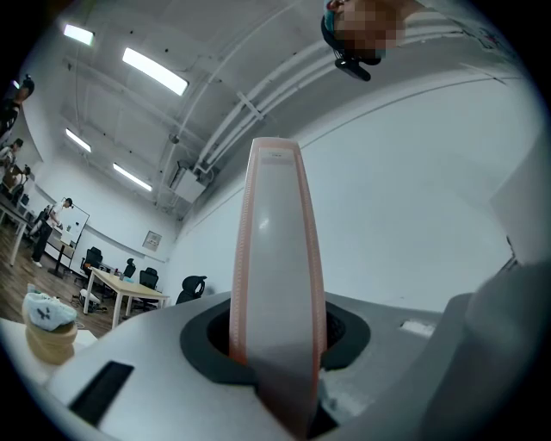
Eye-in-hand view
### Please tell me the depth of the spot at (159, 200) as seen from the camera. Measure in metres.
Looks like 3.62 meters.

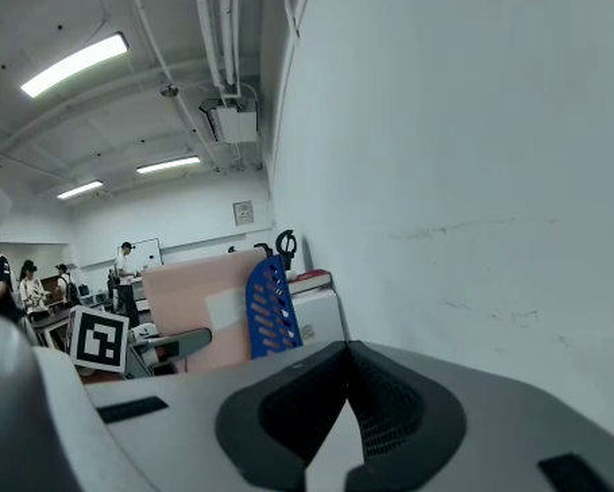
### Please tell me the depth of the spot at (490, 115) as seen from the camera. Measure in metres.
Looks like 0.15 meters.

